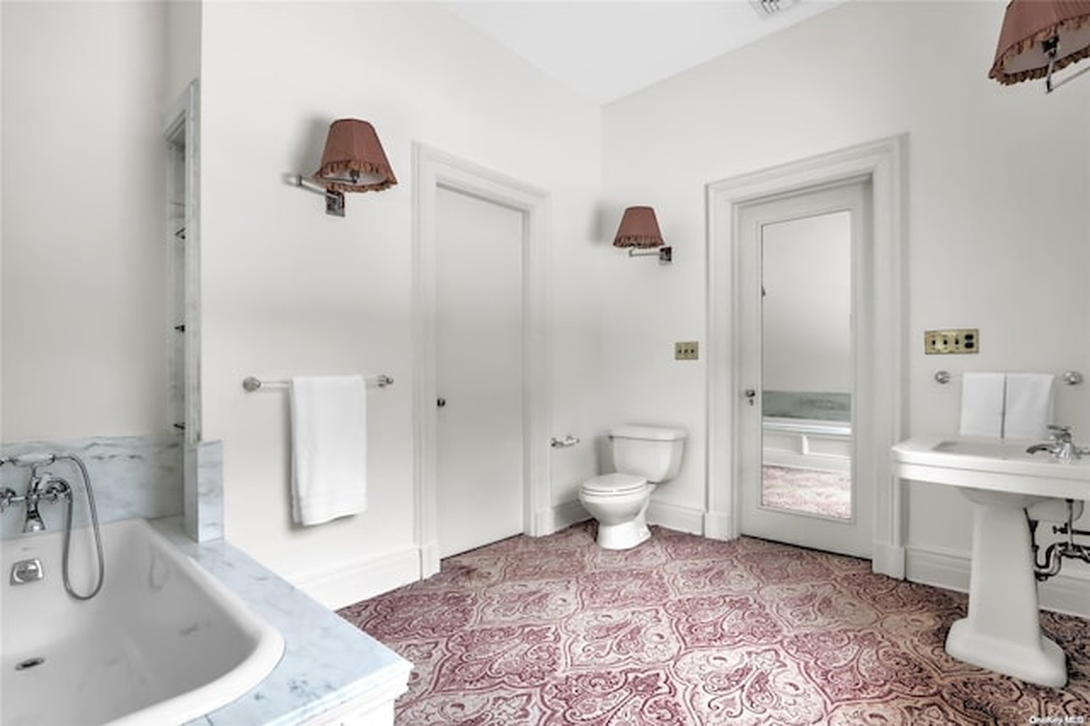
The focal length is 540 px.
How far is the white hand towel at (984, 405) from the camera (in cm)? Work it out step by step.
Endpoints: (982, 372), (982, 437)
Real span ≈ 26.9 cm
Span in pixels = 437 − 372 = 65 px
Distance from the camera = focal length × real span ÷ span in pixels = 540 × 26.9 ÷ 65 = 223.5 cm
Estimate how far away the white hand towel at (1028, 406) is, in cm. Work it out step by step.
Endpoints: (1028, 373), (1028, 439)
Real span ≈ 26.5 cm
Span in pixels = 439 − 373 = 66 px
Distance from the camera = focal length × real span ÷ span in pixels = 540 × 26.5 ÷ 66 = 216.8 cm
